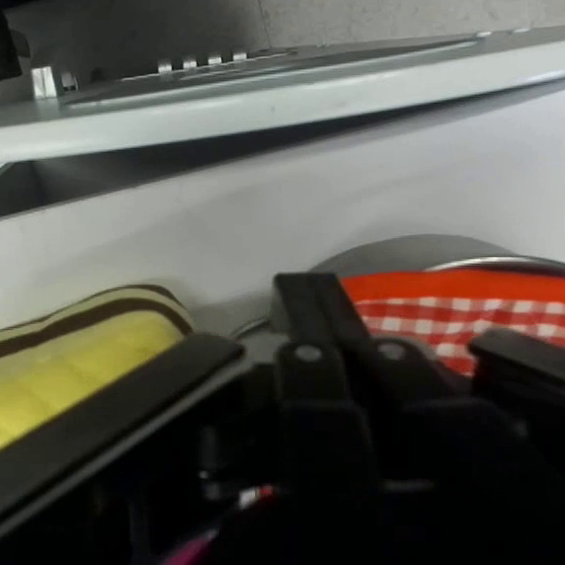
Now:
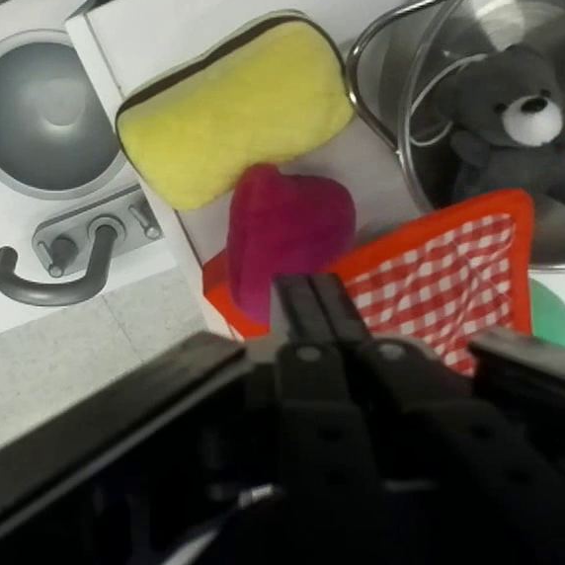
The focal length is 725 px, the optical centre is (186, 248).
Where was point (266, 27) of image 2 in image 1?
[116, 310]
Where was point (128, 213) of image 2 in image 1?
hidden
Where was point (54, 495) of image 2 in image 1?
on the gripper
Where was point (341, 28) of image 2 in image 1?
[218, 303]
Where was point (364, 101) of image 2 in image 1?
hidden
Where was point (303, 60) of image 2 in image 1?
hidden
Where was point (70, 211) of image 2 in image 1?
out of view
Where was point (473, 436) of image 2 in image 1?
on the gripper
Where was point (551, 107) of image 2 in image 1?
hidden
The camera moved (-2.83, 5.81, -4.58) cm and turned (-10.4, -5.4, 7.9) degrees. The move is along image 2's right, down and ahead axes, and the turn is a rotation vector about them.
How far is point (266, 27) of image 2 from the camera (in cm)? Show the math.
Same point in image 1: (116, 310)
Lens distortion: small
With the camera's turn undone = (116, 310) rotated by (10.4, 5.4, -7.9) degrees = (185, 183)
Shift in y = 183 - 27 = 156 px
Pixels from centre = 183 - 248 = -65 px
Depth = (focal length × move down - pixels from centre × move ahead) / shift = (725 × 5.81 - (-65) × (-4.58)) / 156 = (4212.25 - 297.7) / 156 = 3914.55 / 156 = 25.1 cm
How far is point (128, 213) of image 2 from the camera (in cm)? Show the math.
Same point in image 1: hidden, so can't triangulate
Estimated depth ≈ 73.3 cm
